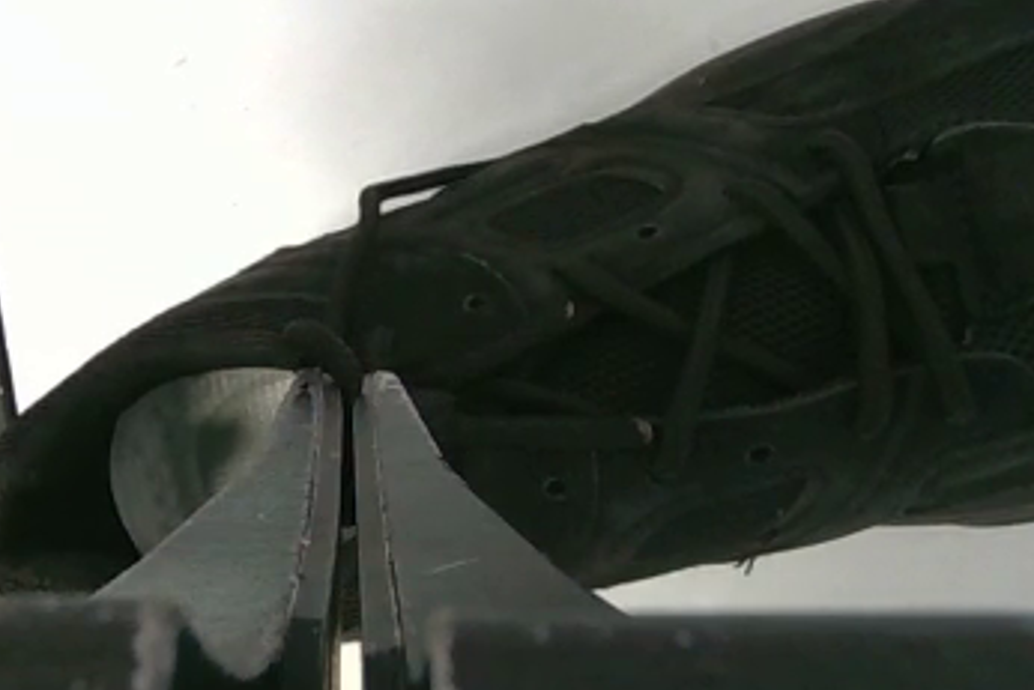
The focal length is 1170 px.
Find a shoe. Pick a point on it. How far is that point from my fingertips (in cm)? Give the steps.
Where the fingertips would meet: pixel (350, 394), depth ≈ 14.9 cm
Shoe: pixel (948, 255), depth ≈ 17.7 cm
Ahead = object depth − fingertip depth = 17.7 − 14.9 = 2.8 cm
Right of the fingertips ≈ 9.1 cm
Down from the fingertips ≈ -1.8 cm
Total distance = √(ahead² + right² + down²) = √(2.8² + 9.1² + (-1.8)²) = 9.7 cm
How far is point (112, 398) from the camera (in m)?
0.237
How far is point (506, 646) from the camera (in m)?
0.034
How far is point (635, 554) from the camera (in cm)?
18.8
